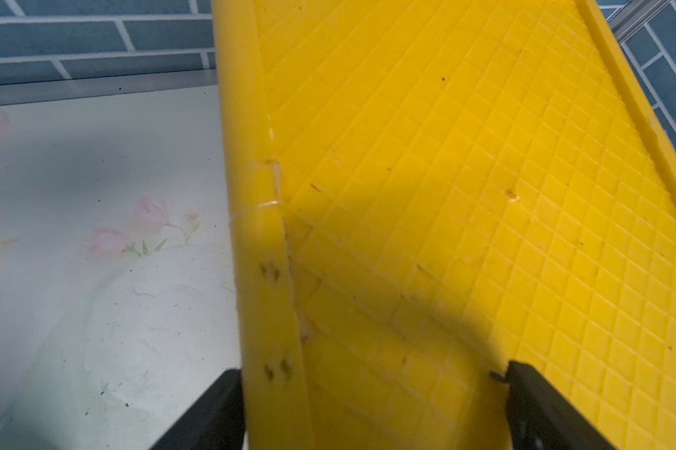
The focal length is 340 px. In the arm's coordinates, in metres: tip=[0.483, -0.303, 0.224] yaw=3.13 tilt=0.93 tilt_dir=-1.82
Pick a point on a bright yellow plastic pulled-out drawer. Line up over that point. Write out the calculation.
Bright yellow plastic pulled-out drawer: at (472, 219)
Spot straight below the gripper: (376, 371)
Offset right in the picture ≈ 0.030 m
Offset up in the picture ≈ 0.041 m
Picture right, in the arm's axes = (cos(yaw), sin(yaw)) = (cos(3.13), sin(3.13)) = (-1.000, 0.012)
Picture up, in the arm's axes = (-sin(yaw), cos(yaw)) = (-0.012, -1.000)
Move = offset right * picture right + offset up * picture up = 0.030 * (-1.000, 0.012) + 0.041 * (-0.012, -1.000) = (-0.030, -0.041) m
New position = tip + move = (0.483, -0.303) + (-0.030, -0.041) = (0.453, -0.344) m
Length of the move = sqrt((-0.030)^2 + (-0.041)^2) = 0.051 m
Lined up before the move (within 0.02 m)? 0.051 >= 0.02, so no
